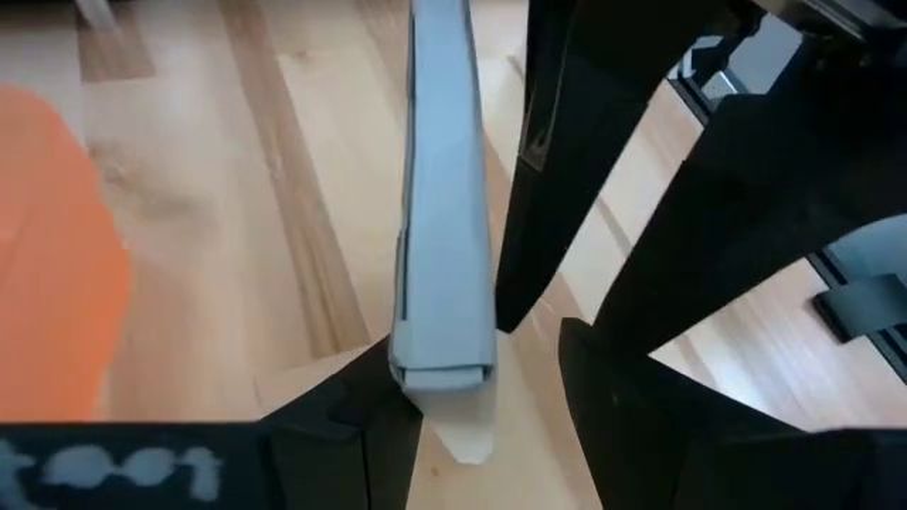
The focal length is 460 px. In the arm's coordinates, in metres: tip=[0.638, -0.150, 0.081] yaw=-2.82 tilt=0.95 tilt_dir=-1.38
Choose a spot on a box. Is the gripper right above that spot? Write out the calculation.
Box: pixel (445, 213)
Going straight down, the gripper lands at: (448, 420)
Gap right in the picture ≈ -0.020 m
Gap up in the picture ≈ 0.000 m
Picture right, in the arm's axes = (cos(yaw), sin(yaw)) = (cos(-2.82), sin(-2.82)) = (-0.949, -0.316)
Picture up, in the arm's axes = (-sin(yaw), cos(yaw)) = (0.316, -0.949)
Move = gap right * picture right + gap up * picture up = -0.020 * (-0.949, -0.316) + 0.000 * (0.316, -0.949) = (0.019, 0.006) m
New position = tip + move = (0.638, -0.150) + (0.019, 0.006) = (0.657, -0.144) m
Distance to move = sqrt(0.019^2 + 0.006^2) = 0.01992 m
Lined up (within 0.02 m)? 0.01992 < 0.02, so yes
